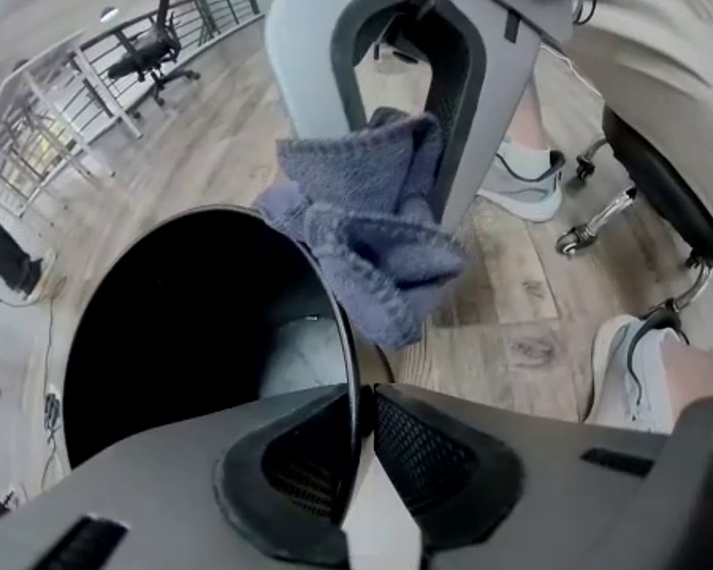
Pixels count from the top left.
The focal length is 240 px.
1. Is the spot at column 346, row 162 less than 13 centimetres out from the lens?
Yes
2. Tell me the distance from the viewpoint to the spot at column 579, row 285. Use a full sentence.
The spot at column 579, row 285 has a depth from the camera of 30.1 centimetres.
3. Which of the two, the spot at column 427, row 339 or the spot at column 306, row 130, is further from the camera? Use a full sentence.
Measured from the camera, the farther of the spot at column 427, row 339 and the spot at column 306, row 130 is the spot at column 427, row 339.
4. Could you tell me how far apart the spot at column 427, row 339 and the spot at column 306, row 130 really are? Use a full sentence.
The distance separating the spot at column 427, row 339 and the spot at column 306, row 130 is roughly 30.7 centimetres.
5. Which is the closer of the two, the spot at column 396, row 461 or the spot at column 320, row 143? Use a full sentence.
Between the spot at column 396, row 461 and the spot at column 320, row 143, the lens is nearest to the spot at column 320, row 143.
